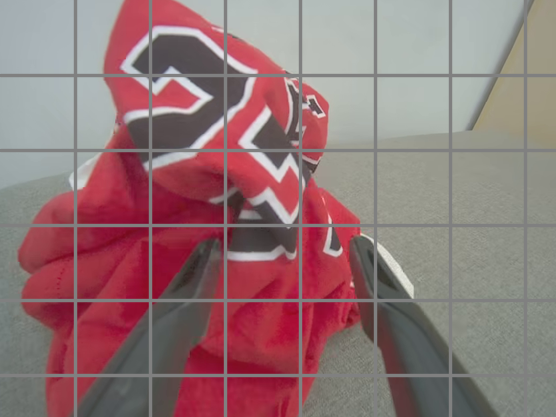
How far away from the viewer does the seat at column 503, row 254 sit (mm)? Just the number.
253
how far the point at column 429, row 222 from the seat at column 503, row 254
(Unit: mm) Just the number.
64
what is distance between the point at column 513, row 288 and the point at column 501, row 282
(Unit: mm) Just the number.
8
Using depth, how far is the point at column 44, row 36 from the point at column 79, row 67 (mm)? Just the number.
39
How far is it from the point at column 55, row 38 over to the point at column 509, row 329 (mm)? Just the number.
475
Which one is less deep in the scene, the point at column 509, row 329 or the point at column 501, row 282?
point at column 509, row 329
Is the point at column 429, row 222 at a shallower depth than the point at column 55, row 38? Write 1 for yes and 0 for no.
1
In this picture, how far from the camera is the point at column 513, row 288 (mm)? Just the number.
220
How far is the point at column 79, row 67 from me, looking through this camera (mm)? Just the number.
373
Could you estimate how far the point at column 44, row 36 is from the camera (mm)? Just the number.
344
